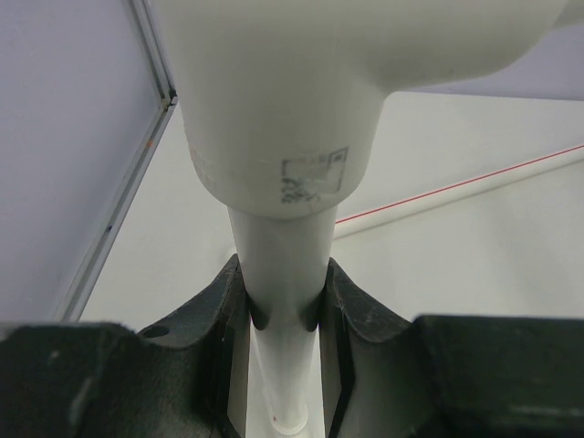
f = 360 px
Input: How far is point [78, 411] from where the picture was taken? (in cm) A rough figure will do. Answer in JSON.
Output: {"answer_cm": 3}
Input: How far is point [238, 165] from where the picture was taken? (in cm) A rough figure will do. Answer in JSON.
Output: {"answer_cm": 7}
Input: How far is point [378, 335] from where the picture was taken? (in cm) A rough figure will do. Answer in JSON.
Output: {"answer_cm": 7}
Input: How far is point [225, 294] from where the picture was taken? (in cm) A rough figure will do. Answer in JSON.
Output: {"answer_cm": 10}
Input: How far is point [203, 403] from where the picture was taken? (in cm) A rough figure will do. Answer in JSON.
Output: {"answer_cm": 6}
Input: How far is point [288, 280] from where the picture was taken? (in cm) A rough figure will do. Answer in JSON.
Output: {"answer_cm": 10}
